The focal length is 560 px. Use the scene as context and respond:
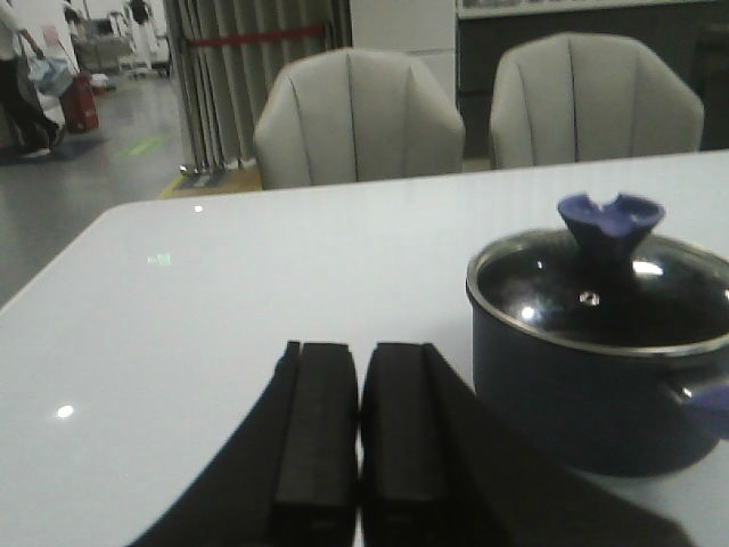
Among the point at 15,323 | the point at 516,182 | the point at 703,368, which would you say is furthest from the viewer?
the point at 516,182

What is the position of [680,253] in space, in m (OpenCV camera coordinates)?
(0.219, 0.004, 0.392)

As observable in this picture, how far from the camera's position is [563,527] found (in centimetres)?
6.1

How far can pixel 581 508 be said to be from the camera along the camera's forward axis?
0.212ft

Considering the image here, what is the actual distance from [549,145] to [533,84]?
14.7cm

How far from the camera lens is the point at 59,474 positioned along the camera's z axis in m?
0.362

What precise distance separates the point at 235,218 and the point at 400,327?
0.380 metres

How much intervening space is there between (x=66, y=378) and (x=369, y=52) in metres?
1.101

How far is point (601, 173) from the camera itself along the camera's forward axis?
86.3 centimetres

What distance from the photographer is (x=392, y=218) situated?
75.0cm

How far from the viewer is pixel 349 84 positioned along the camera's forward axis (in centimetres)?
135.3

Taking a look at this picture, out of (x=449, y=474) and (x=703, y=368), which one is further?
(x=703, y=368)

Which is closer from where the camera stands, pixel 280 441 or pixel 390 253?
pixel 280 441

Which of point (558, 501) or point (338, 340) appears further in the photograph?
point (338, 340)

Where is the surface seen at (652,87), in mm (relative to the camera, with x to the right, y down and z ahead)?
(651, -365, 1279)

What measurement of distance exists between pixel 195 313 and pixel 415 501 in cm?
50.0

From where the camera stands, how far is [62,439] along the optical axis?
39.3 cm

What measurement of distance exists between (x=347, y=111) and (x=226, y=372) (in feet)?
3.294

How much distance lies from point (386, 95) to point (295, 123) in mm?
228

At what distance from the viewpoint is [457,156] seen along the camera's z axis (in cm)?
126.8

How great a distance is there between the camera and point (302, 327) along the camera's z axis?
0.508 m

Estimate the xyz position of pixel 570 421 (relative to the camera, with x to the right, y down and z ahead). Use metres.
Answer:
(0.118, 0.100, 0.324)

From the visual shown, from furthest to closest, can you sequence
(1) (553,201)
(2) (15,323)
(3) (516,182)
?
(3) (516,182) > (1) (553,201) > (2) (15,323)
